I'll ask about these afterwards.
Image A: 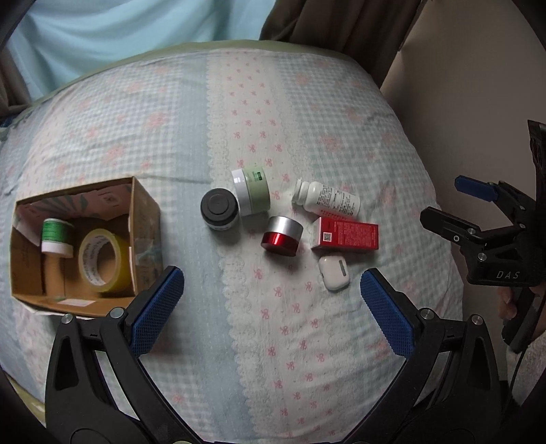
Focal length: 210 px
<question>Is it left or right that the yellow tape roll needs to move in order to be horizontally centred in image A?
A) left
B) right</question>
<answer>B) right</answer>
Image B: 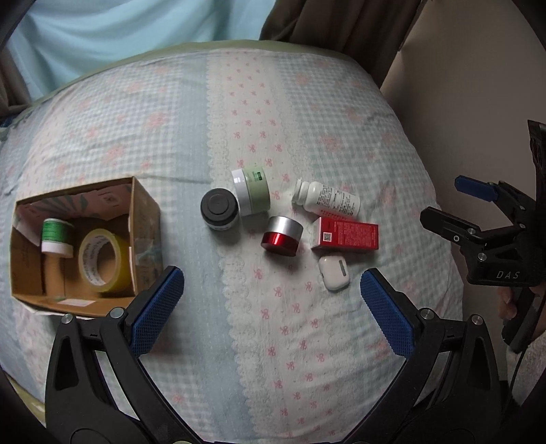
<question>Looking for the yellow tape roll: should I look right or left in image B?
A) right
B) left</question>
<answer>B) left</answer>
